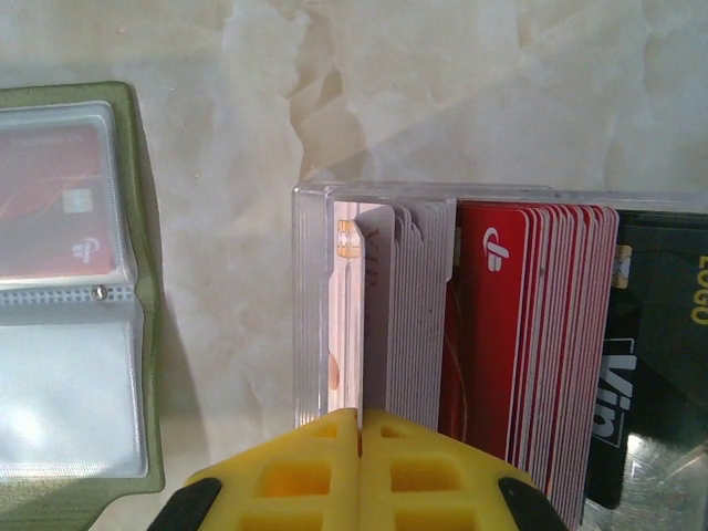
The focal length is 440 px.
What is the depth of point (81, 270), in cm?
16.1
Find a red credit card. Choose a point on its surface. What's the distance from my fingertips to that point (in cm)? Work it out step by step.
Where the fingertips would meet: pixel (357, 434), depth ≈ 9.3 cm
Red credit card: pixel (55, 198), depth ≈ 15.7 cm
Ahead = object depth − fingertip depth = 15.7 − 9.3 = 6.4 cm
Right of the fingertips ≈ -11.0 cm
Down from the fingertips ≈ -6.2 cm
Straight-line distance = √(ahead² + right² + down²) = √(6.4² + (-11.0)² + (-6.2)²) = 14.2 cm
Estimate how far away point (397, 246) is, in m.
0.11
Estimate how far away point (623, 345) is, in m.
0.11
